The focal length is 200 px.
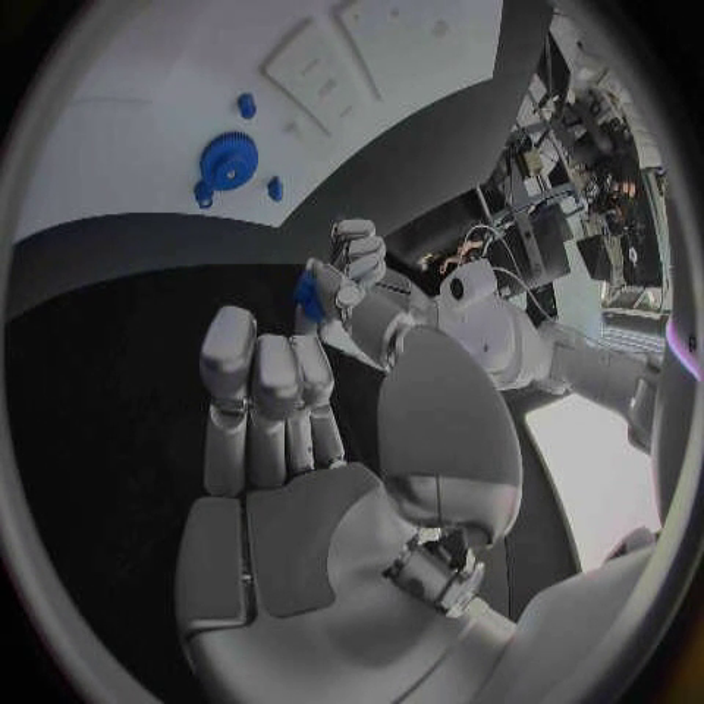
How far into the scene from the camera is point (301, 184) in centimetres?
24.9

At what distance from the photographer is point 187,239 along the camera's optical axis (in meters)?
0.21

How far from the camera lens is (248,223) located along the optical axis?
0.904ft

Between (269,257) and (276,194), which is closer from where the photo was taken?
(276,194)

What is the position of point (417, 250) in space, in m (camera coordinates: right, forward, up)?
(0.609, 1.543, 0.691)

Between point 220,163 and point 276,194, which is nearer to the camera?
point 220,163

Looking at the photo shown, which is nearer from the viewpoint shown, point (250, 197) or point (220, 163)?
point (220, 163)

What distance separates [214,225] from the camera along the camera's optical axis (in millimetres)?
229

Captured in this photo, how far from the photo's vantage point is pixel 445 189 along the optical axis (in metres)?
0.46

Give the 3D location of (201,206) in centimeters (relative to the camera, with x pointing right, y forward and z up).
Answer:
(-15.6, 15.8, 12.6)

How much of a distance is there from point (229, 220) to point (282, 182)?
0.302ft

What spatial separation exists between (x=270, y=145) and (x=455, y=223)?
1578 mm

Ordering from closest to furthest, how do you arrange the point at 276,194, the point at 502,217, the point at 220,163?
the point at 220,163 < the point at 276,194 < the point at 502,217

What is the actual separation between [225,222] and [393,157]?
0.29m

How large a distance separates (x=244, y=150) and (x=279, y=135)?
43 mm

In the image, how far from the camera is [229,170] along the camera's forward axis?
0.14 metres

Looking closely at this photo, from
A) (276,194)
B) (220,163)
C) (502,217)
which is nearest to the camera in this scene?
(220,163)

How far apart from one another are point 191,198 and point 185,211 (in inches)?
0.76

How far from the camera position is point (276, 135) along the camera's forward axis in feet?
0.50

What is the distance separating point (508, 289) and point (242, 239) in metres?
1.54

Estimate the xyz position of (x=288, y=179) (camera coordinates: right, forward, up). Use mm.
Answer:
(-79, 226, 188)

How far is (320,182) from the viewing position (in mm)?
265

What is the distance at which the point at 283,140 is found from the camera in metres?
0.16
